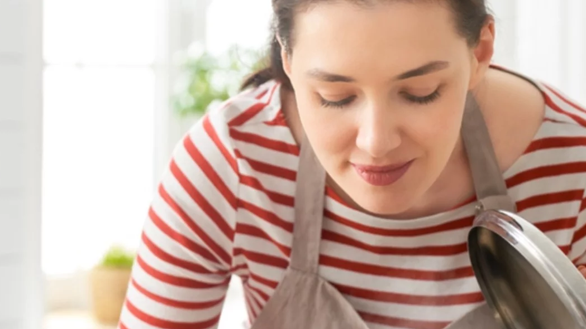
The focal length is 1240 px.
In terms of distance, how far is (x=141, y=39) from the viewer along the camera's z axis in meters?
3.20

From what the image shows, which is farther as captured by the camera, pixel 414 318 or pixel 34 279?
pixel 34 279

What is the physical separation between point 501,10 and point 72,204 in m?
1.45

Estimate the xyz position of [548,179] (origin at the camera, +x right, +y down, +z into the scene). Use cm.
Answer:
(28, 2, 136)

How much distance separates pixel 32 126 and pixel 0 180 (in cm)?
18

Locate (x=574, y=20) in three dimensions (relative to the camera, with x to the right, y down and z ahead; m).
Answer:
(0.84, -0.43, 3.73)

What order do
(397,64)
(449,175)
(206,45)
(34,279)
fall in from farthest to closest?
(206,45) → (34,279) → (449,175) → (397,64)

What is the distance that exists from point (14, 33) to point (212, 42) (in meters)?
0.71

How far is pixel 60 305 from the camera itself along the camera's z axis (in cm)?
318

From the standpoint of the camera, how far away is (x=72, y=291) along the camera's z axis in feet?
10.5

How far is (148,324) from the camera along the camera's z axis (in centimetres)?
130

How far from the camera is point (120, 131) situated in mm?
3174

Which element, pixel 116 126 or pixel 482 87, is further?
pixel 116 126

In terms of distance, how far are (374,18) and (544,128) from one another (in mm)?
382

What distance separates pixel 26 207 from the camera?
275 cm

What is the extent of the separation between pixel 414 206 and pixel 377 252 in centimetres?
7

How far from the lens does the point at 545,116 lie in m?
1.38

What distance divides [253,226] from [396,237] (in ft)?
0.52

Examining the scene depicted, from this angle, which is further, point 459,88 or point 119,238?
point 119,238

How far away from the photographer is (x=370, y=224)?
4.45ft

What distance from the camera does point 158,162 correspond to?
127 inches

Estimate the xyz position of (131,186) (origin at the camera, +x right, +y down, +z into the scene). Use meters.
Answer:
(-0.42, 0.06, 3.20)

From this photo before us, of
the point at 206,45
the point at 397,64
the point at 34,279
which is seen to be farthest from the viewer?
the point at 206,45
